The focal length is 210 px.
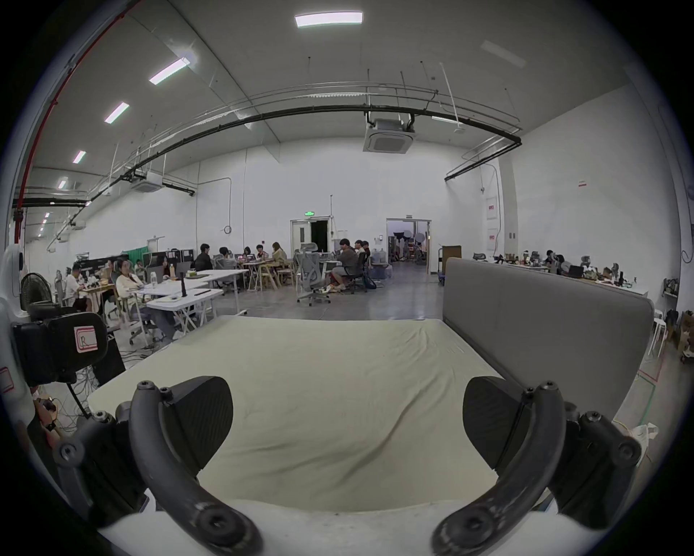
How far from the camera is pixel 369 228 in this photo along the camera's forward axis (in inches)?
286.86

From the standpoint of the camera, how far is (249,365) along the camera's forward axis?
0.943 metres

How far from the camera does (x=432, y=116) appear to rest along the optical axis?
290.8 centimetres

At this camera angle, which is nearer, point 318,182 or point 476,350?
point 476,350

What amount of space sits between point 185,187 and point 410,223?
10.024 metres

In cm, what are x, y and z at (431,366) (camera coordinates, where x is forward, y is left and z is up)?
(92.8, -42.8, -45.0)

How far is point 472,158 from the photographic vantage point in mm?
5989

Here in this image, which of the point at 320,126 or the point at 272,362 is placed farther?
the point at 320,126

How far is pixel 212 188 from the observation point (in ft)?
22.936

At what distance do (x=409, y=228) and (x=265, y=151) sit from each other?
6.567m

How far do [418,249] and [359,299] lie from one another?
15.793 ft

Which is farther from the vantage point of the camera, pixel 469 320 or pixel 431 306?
pixel 431 306

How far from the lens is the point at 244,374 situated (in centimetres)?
85.7

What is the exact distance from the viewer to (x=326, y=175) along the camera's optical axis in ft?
22.875

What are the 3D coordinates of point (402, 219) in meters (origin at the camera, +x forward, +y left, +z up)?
(7.229, -2.054, 2.151)

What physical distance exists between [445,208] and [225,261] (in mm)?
7590

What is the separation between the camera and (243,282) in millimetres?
5297
